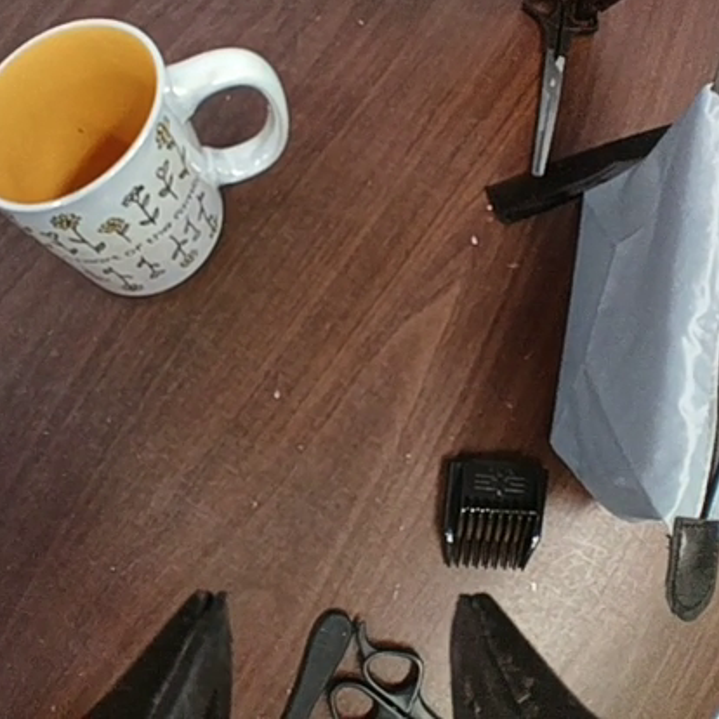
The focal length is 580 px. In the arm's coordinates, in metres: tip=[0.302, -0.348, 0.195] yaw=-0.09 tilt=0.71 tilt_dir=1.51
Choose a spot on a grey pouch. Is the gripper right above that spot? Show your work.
Grey pouch: pixel (664, 375)
Spot straight below the gripper: (351, 535)
Offset right in the image ≈ 0.114 m
Offset up in the image ≈ 0.058 m
Image right, in the arm's axes = (cos(yaw), sin(yaw)) = (cos(-0.09), sin(-0.09)) = (0.996, -0.090)
Image up, in the arm's axes = (-sin(yaw), cos(yaw)) = (0.090, 0.996)
Move = offset right × image right + offset up × image up = 0.114 × (0.996, -0.090) + 0.058 × (0.090, 0.996) = (0.119, 0.048) m
Target = tip + move = (0.302, -0.348) + (0.119, 0.048) = (0.421, -0.300) m
Distance to move = √(0.119² + 0.048²) = 0.128 m
Lined up (within 0.02 m)? 0.128 ≥ 0.02, so no
